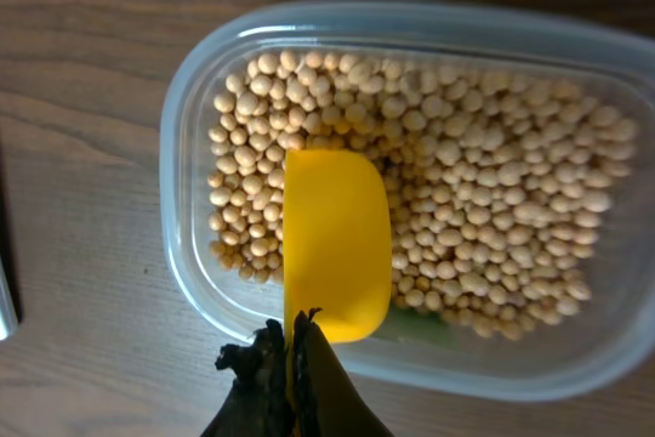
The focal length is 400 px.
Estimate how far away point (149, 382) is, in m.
0.276
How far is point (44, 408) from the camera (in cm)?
31.3
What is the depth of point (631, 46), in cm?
9.8
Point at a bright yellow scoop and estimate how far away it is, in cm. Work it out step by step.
Location: (336, 210)
Opposite edges: (337, 151), (337, 341)
Size in pixels = 341 - 151 = 190 px
Real size ≈ 5.9 cm
Distance = focal length * real size / size in pixels = 400 * 5.9 / 190 = 12.4 cm
